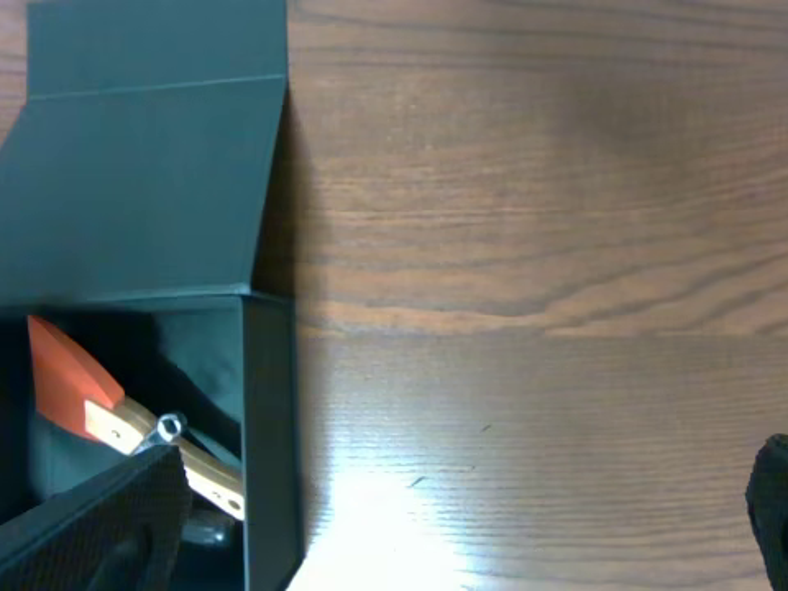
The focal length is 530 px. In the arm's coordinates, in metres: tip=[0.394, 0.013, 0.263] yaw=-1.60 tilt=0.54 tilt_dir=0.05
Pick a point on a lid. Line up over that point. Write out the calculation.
Lid: at (117, 207)
Going straight down, the gripper lands at: (455, 389)
Gap right in the picture ≈ -0.213 m
Gap up in the picture ≈ 0.114 m
Picture right, in the arm's axes = (cos(yaw), sin(yaw)) = (cos(-1.60), sin(-1.60)) = (-0.029, -1.000)
Picture up, in the arm's axes = (-sin(yaw), cos(yaw)) = (1.000, -0.029)
Move = gap right × picture right + gap up × picture up = -0.213 × (-0.029, -1.000) + 0.114 × (1.000, -0.029) = (0.120, 0.210) m
New position = tip + move = (0.394, 0.013) + (0.120, 0.210) = (0.514, 0.223) m
Distance to move = √(0.120² + 0.210²) = 0.242 m
Lined up to begin with (within 0.02 m)? 0.242 ≥ 0.02, so no
